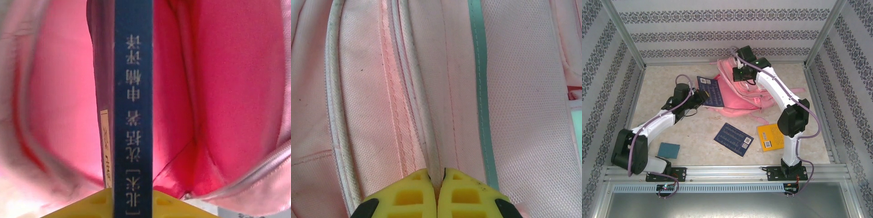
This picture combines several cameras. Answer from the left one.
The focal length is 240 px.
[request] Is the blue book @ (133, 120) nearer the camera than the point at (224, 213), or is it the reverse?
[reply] The blue book @ (133, 120)
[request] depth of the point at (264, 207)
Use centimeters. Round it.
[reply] 20 cm
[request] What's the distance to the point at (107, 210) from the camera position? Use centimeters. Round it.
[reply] 7 cm
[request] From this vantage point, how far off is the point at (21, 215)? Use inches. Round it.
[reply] 8 in
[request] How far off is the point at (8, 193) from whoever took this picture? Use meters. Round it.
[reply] 0.20 m
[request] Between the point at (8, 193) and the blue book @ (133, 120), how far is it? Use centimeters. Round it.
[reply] 20 cm
